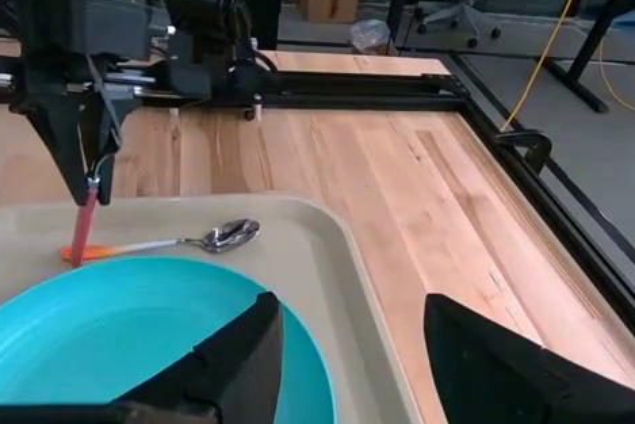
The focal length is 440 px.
Operator: Where do I need to move, side to side and up and down, to be pointing at the plate at column 110, row 321? Answer in a sentence.
Robot: For the TCP to aim directly at the plate at column 110, row 321, the required in-plane correction is 169 millimeters left and 121 millimeters down.
Operator: Estimate the camera's range to the spoon at column 233, row 233. Answer in a sentence.
Robot: In this image, the depth of the spoon at column 233, row 233 is roughly 410 millimeters.
Operator: How big is the sideways gap from the hand to the spoon at column 233, row 233, and which way? Answer in a sentence.
Robot: The left-right offset of the spoon at column 233, row 233 with respect to the end effector is 91 millimeters left.
Operator: What's the remaining forward stroke to the plate at column 110, row 321? Answer in a sentence.
Robot: The remaining forward travel before the fingers are even with the plate at column 110, row 321 is 190 millimeters.
